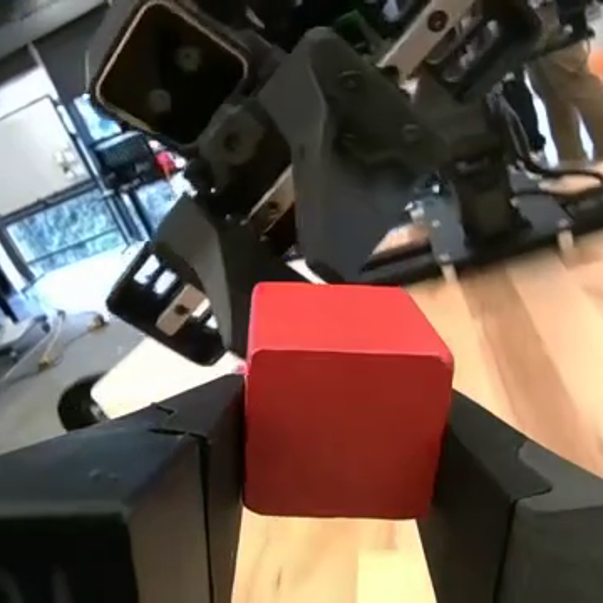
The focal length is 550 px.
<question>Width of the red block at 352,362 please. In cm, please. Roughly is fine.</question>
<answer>Something like 3 centimeters.</answer>
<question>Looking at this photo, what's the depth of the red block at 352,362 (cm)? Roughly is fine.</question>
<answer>Roughly 8 centimeters.</answer>
